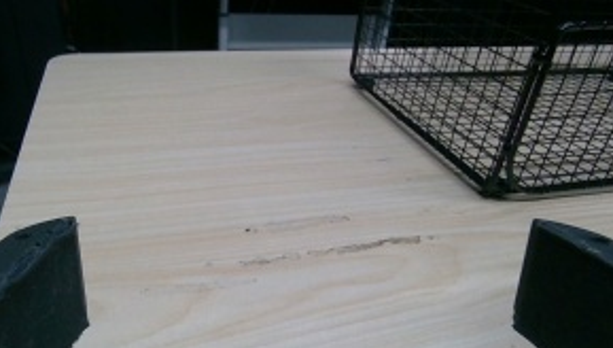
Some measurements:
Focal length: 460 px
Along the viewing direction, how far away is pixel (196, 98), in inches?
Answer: I'd say 14.7 inches.
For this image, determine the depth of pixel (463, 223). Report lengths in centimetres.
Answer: Roughly 25.8 centimetres from the viewpoint.
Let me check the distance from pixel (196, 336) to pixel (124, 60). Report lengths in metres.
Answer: 0.349 metres or so.
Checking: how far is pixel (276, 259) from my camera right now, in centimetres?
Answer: Roughly 21.3 centimetres.
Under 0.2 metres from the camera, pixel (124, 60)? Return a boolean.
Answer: False
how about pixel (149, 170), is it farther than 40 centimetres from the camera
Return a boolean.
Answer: False
